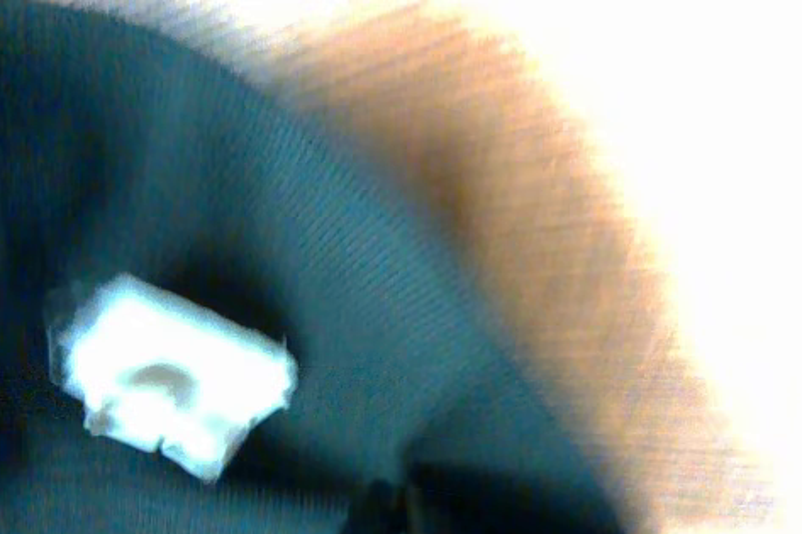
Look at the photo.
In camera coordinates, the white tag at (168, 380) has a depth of 11.8 centimetres.
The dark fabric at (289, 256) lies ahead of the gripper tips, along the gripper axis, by 3.1 centimetres.
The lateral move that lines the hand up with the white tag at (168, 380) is 5.0 centimetres left.
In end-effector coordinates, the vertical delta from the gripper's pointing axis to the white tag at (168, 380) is 0.7 centimetres up.
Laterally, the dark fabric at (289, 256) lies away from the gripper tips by 2.2 centimetres left.
